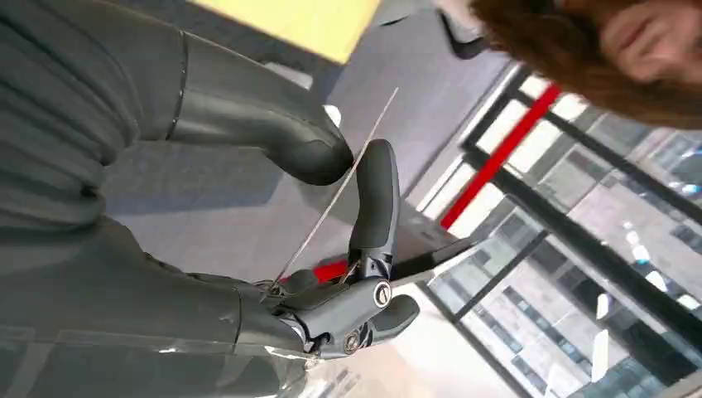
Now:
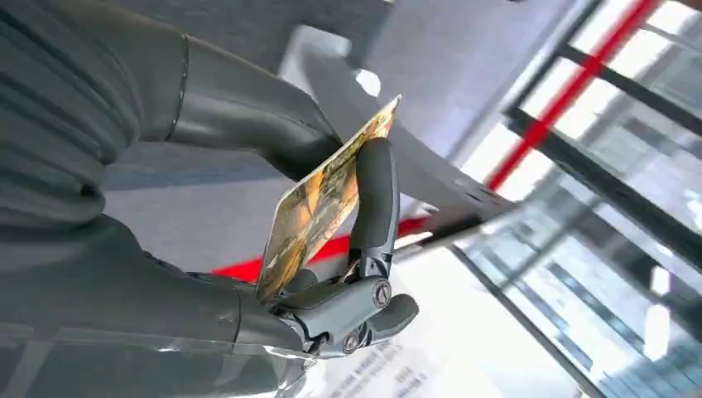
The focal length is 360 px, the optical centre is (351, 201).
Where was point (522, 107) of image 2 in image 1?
[477, 142]
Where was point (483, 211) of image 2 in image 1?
[436, 249]
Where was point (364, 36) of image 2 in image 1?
[325, 76]
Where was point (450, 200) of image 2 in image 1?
[407, 238]
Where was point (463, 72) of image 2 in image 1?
[422, 109]
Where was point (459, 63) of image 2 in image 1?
[418, 100]
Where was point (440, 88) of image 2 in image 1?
[401, 123]
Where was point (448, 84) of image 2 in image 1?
[408, 119]
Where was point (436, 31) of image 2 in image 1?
[396, 72]
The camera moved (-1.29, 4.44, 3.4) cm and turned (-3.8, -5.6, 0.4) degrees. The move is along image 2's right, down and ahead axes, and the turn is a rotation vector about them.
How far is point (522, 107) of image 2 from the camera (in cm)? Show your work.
Same point in image 1: (477, 142)
Lens distortion: small
With the camera's turn undone = (477, 142) rotated by (3.8, 5.6, -0.4) degrees = (520, 113)
Shift in y = 113 - 107 = 6 px, too small to triangulate
Estimated depth: about 333.6 cm
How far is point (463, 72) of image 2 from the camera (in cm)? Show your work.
Same point in image 1: (422, 109)
Lens distortion: small
With the camera's turn undone = (422, 109) rotated by (3.8, 5.6, -0.4) degrees = (460, 80)
Shift in y = 80 - 72 = 8 px, too small to triangulate
Estimated depth: about 259.1 cm
